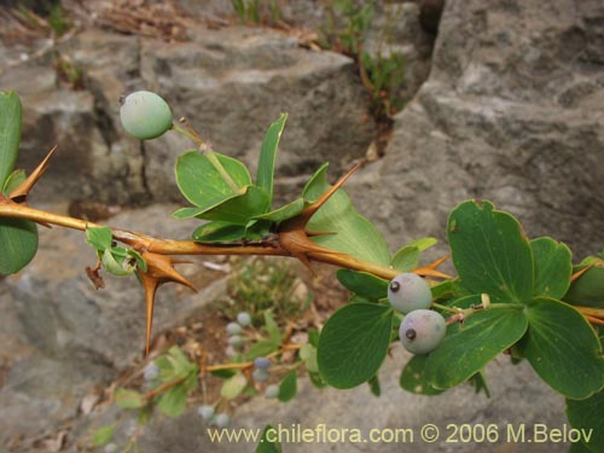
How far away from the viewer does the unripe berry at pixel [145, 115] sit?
Maybe 13.9 cm.
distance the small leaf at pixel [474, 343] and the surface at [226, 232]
It comes to 4.7 cm.
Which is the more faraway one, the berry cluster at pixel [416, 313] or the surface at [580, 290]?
The surface at [580, 290] is further.
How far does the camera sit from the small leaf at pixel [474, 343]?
Estimated at 13.9 cm.
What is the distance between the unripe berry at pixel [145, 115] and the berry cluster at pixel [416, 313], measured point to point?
Approximately 5.5 cm.
